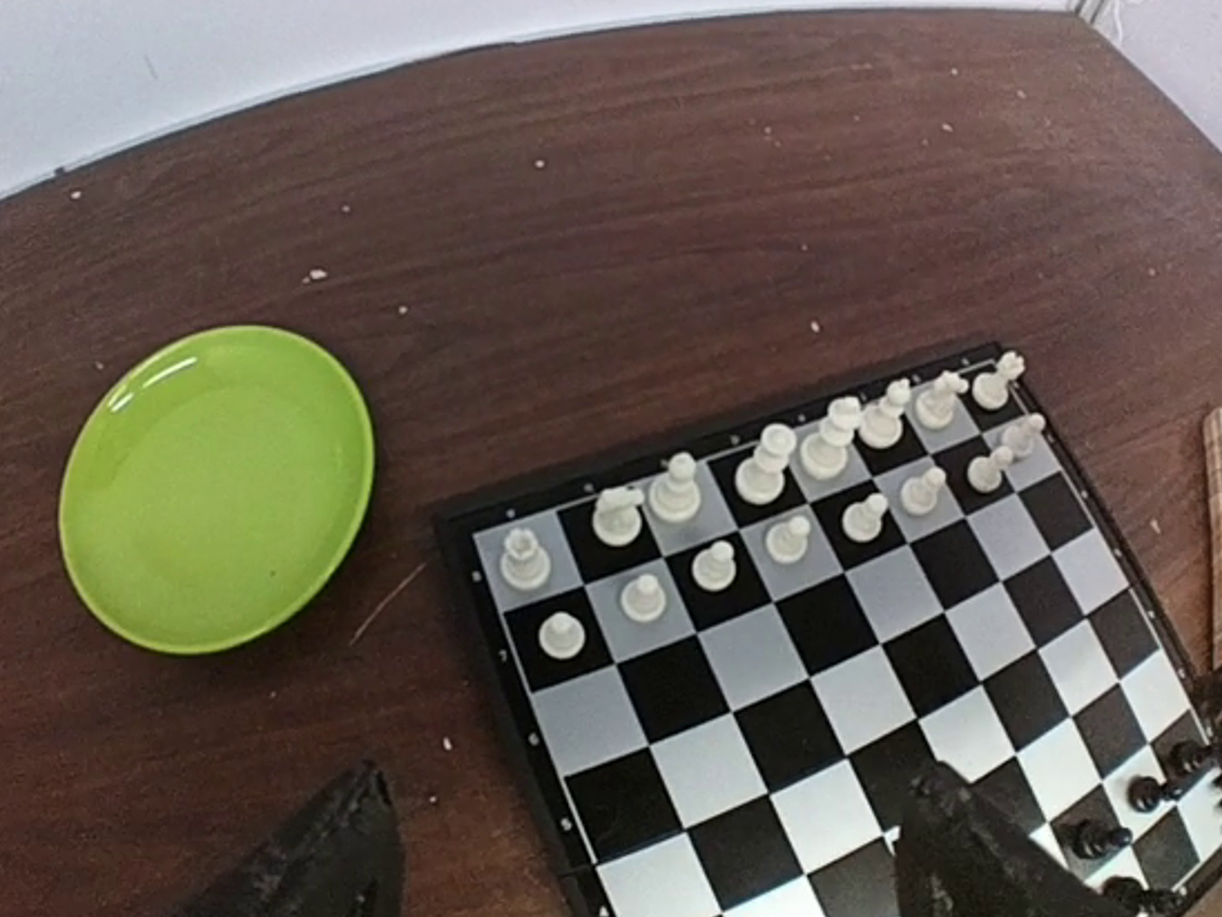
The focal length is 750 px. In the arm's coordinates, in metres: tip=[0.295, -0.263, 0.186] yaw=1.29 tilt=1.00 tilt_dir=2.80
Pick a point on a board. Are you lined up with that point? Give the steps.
Board: pixel (723, 755)
Where the gripper would land, going straight down: (606, 832)
Gap right in the picture ≈ 0.040 m
Gap up in the picture ≈ 0.027 m
Picture right, in the arm's axes = (cos(yaw), sin(yaw)) = (cos(1.29), sin(1.29)) = (0.277, 0.961)
Picture up, in the arm's axes = (-sin(yaw), cos(yaw)) = (-0.961, 0.277)
Move = gap right * picture right + gap up * picture up = 0.040 * (0.277, 0.961) + 0.027 * (-0.961, 0.277) = (-0.015, 0.046) m
New position = tip + move = (0.295, -0.263) + (-0.015, 0.046) = (0.280, -0.217) m
Length of the move = sqrt((-0.015)^2 + 0.046^2) = 0.048 m
Lined up (within 0.02 m)? 0.048 >= 0.02, so no
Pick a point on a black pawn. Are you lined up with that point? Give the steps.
Black pawn: pixel (1096, 842)
Where the gripper would land, going straight down: (606, 832)
Gap right in the picture ≈ 0.184 m
Gap up in the picture ≈ -0.021 m
Picture right, in the arm's axes = (cos(yaw), sin(yaw)) = (cos(1.29), sin(1.29)) = (0.277, 0.961)
Picture up, in the arm's axes = (-sin(yaw), cos(yaw)) = (-0.961, 0.277)
Move = gap right * picture right + gap up * picture up = 0.184 * (0.277, 0.961) + (-0.021) * (-0.961, 0.277) = (0.071, 0.171) m
New position = tip + move = (0.295, -0.263) + (0.071, 0.171) = (0.366, -0.092) m
Length of the move = sqrt(0.071^2 + 0.171^2) = 0.185 m
Lined up (within 0.02 m)? 0.185 >= 0.02, so no
